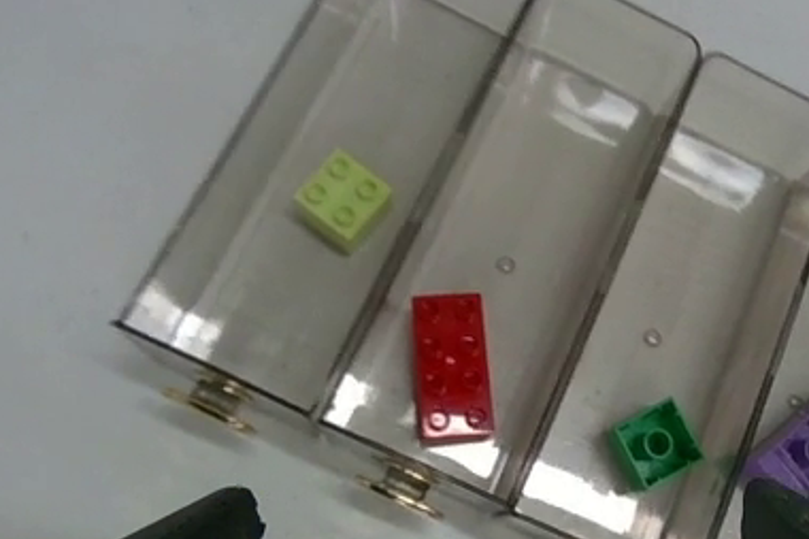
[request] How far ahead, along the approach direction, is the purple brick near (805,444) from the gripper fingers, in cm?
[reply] Looks like 15.0 centimeters.
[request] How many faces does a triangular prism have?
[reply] A triangular prism has five faces.
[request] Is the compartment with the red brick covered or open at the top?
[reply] Open at the top
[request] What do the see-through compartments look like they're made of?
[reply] Clear tinted plastic
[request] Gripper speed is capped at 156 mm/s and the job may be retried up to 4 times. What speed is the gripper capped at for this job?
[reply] 156 mm/s
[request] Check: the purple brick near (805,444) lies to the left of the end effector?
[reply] nope
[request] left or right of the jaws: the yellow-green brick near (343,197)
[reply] Left for the yellow-green brick near (343,197).
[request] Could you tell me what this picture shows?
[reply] Toy building bricks of different colours sit in clear, smoky-tinted drawers with gold-coloured knobs on a pale surface.
